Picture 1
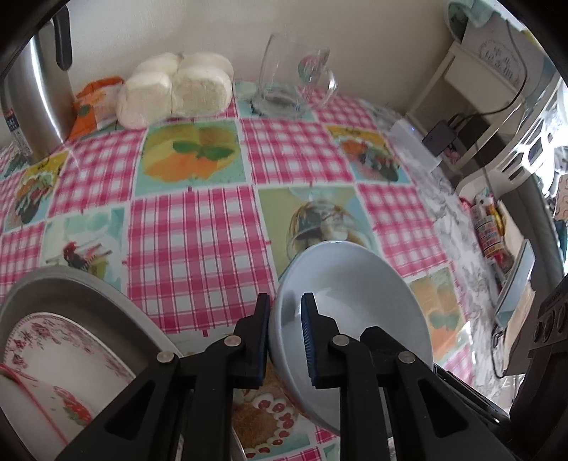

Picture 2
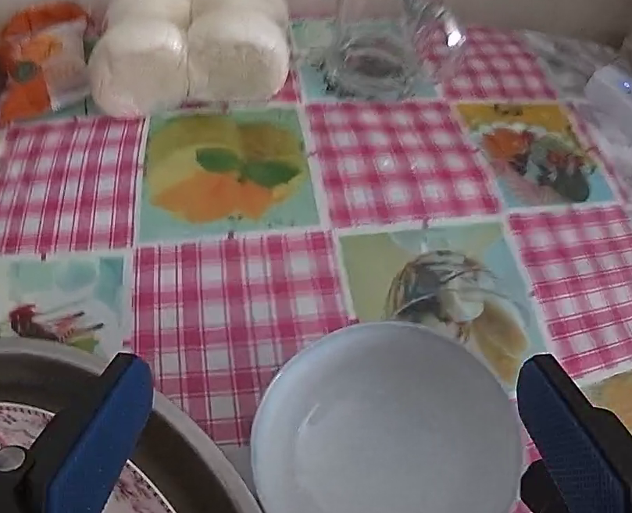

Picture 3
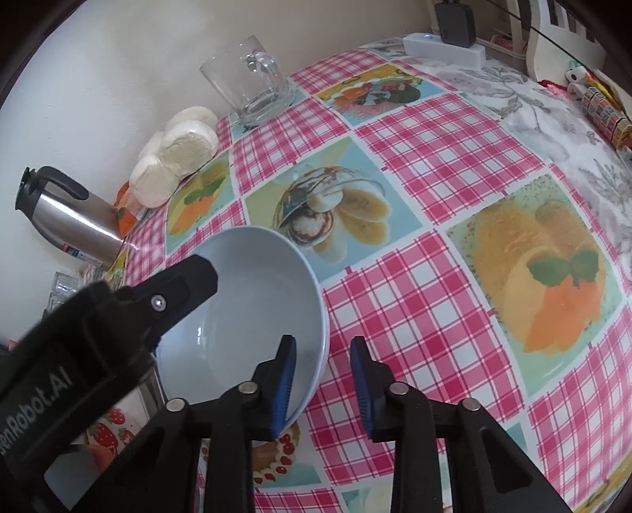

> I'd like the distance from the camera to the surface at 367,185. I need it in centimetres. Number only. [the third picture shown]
16.6
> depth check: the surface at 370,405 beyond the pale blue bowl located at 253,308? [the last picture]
No
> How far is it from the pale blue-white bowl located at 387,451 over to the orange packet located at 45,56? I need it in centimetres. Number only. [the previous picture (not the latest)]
36.4
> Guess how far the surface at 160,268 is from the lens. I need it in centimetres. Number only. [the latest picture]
24.5
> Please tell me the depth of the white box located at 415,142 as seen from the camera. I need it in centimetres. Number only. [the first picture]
31.7
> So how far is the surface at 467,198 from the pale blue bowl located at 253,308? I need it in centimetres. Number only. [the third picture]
15.5
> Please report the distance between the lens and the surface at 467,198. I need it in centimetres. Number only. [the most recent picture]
13.4
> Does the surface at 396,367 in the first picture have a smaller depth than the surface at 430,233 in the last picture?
Yes
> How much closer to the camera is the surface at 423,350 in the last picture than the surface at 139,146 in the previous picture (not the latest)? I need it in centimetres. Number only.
19.9
